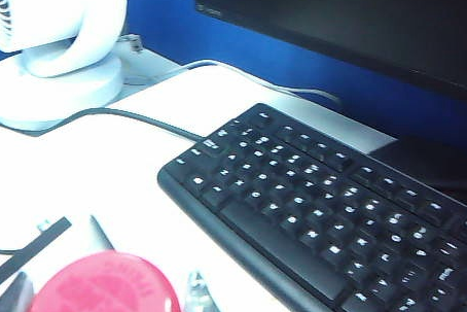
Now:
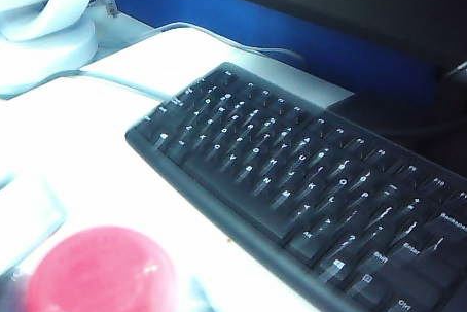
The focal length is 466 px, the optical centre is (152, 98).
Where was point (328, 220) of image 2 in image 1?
[383, 282]
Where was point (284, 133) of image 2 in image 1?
[327, 181]
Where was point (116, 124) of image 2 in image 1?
[146, 164]
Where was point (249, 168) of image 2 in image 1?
[292, 219]
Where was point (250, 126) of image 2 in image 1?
[290, 172]
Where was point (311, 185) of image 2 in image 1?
[361, 241]
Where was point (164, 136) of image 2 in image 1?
[197, 181]
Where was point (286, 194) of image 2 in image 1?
[334, 249]
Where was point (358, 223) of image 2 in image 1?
[416, 286]
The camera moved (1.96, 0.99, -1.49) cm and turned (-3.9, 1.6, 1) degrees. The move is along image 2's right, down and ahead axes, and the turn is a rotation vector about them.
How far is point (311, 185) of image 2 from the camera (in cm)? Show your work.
Same point in image 1: (361, 241)
Lens distortion: small
With the camera's turn undone = (361, 241) rotated by (3.9, -1.6, -1) degrees = (344, 202)
Disparity in x = 344 - 311 = 33 px
Pixels from centre = 344 - 152 = 192 px
Depth = (focal length * move right - pixels from centre * move ahead) / disparity = (466 * 1.96 - 192 * (-1.49)) / 33 = (913.36 - (-286.08)) / 33 = 1199.44 / 33 = 36.3 cm
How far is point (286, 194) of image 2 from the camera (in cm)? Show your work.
Same point in image 1: (334, 249)
Lens distortion: small
With the camera's turn undone = (334, 249) rotated by (3.9, -1.6, -1) degrees = (318, 210)
Disparity in x = 318 - 286 = 32 px
Pixels from centre = 318 - 152 = 166 px
Depth = (focal length * move right - pixels from centre * move ahead) / disparity = (466 * 1.96 - 166 * (-1.49)) / 32 = (913.36 - (-247.34)) / 32 = 1160.7 / 32 = 36.3 cm
